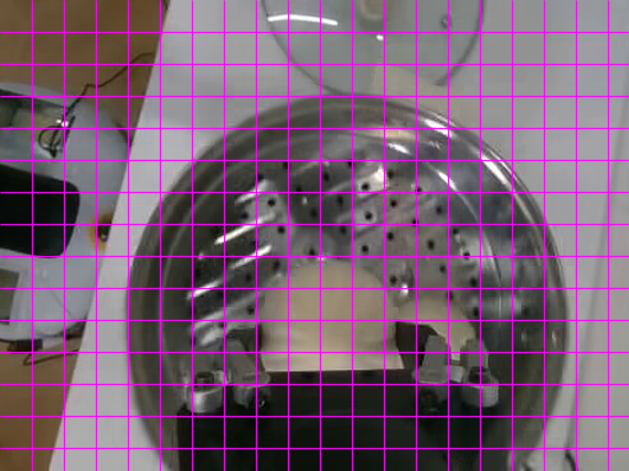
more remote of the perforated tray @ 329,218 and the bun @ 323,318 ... The perforated tray.
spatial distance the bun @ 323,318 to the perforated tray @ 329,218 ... 14.0 centimetres.
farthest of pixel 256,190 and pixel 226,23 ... Pixel 226,23.
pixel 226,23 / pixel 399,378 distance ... 48.3 centimetres.
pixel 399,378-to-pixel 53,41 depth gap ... 103.5 centimetres.
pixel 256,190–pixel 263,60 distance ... 23.6 centimetres.
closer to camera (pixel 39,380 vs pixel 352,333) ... Pixel 352,333.
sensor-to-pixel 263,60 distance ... 50.9 centimetres.
